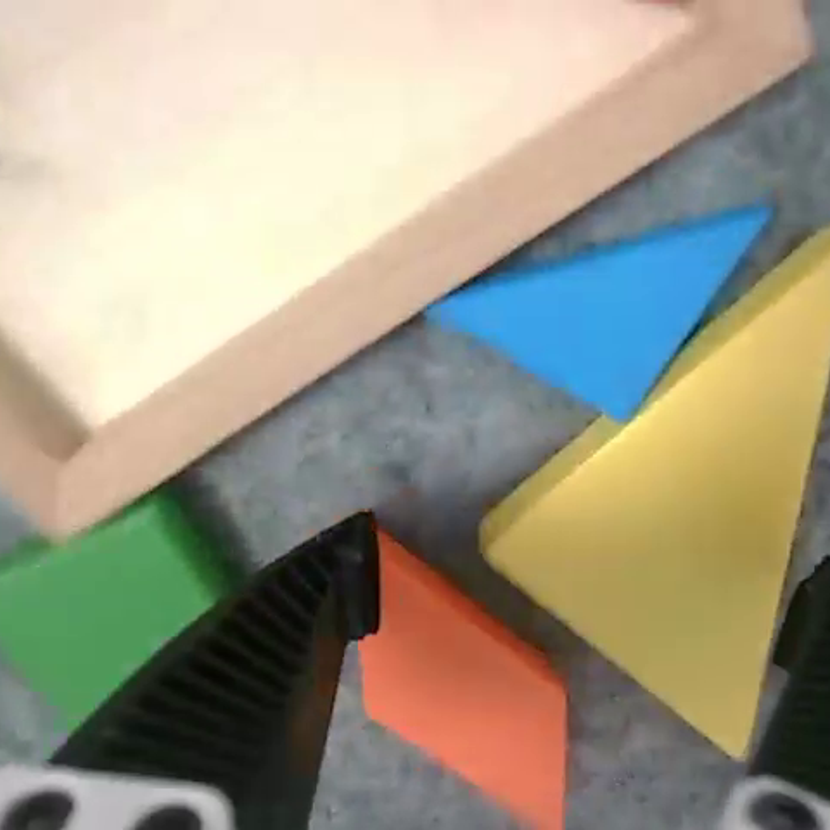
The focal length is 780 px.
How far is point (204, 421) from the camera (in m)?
0.117
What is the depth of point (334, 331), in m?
0.112
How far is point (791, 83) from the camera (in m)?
0.107
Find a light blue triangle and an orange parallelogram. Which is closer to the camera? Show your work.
Light blue triangle: at (609, 310), depth ≈ 11.5 cm
Orange parallelogram: at (460, 682), depth ≈ 14.2 cm
Compare the depths: 11.5 < 14.2
Closer to the camera: light blue triangle
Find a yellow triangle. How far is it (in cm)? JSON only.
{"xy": [687, 536], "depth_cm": 13.3}
